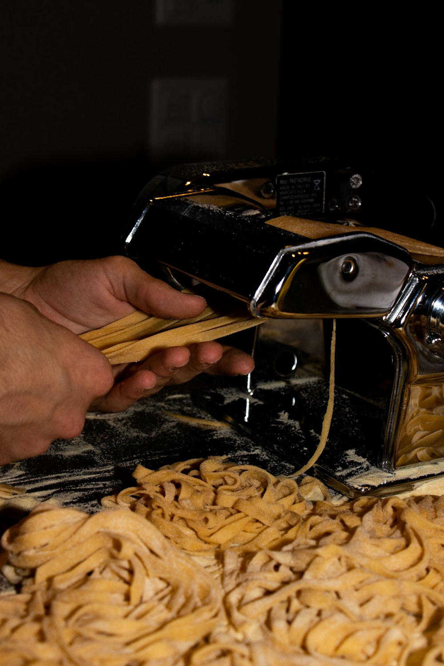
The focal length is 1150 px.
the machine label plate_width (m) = 0.035
